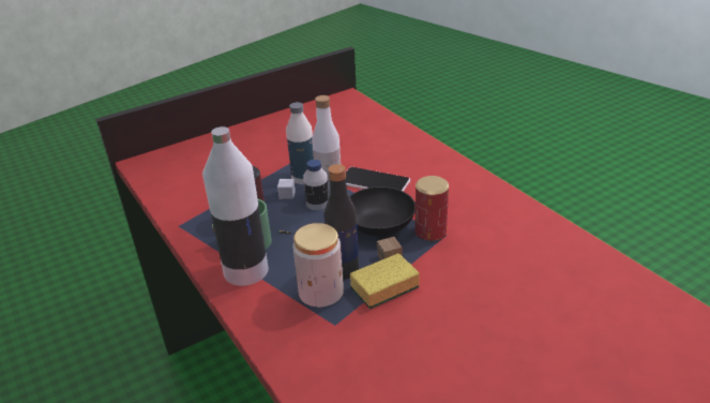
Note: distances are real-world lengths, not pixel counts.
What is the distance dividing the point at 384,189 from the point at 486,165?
158.8 cm

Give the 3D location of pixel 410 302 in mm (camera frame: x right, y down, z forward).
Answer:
(102, 186, 1188)

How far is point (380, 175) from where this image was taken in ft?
5.053

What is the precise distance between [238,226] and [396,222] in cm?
37.1

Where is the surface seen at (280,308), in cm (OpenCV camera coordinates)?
(-13.8, 19.6, 119.1)

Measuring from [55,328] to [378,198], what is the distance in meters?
1.370

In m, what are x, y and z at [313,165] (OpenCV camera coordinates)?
(-0.090, -0.077, 1.398)

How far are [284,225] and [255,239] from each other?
201 millimetres

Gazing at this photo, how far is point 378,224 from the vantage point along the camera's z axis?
4.543 ft

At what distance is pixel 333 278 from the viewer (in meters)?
1.155

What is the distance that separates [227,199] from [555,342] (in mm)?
612

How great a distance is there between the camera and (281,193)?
58.26 inches

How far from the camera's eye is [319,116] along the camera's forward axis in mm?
1392

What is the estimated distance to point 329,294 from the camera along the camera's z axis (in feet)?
3.833

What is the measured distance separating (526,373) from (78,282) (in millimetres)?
1852

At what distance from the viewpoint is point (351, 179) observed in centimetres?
153.0

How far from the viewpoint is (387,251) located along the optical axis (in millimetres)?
1257

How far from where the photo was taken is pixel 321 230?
1.151 metres
